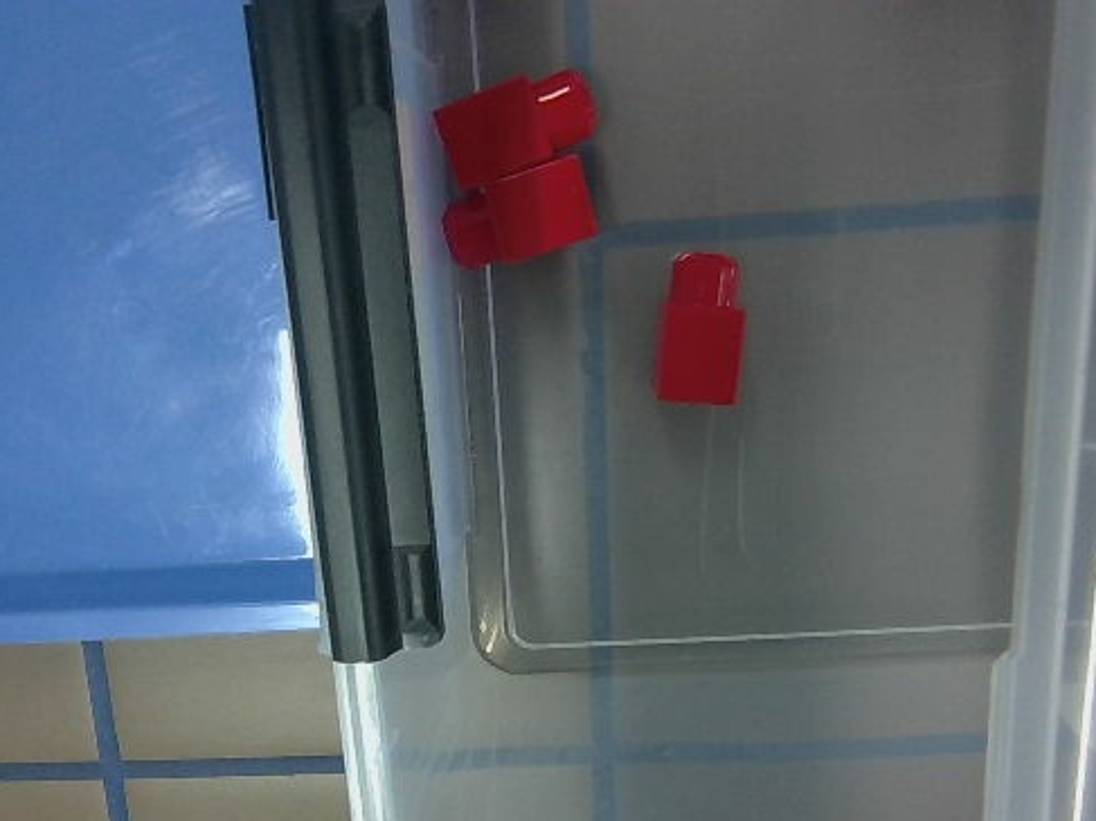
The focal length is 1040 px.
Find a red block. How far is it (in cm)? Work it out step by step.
Location: (701, 336)
Edges: (695, 401), (708, 256)
Apparent size = √((708 - 695)² + (401 - 256)²) = 146 px
True size ≈ 5.6 cm
Distance = focal length × true size / apparent size = 1040 × 5.6 / 146 = 39.9 cm
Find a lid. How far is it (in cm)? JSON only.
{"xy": [32, 237], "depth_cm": 44.4}
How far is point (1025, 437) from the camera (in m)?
0.442
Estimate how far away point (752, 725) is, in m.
0.483
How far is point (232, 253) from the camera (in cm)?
44.1
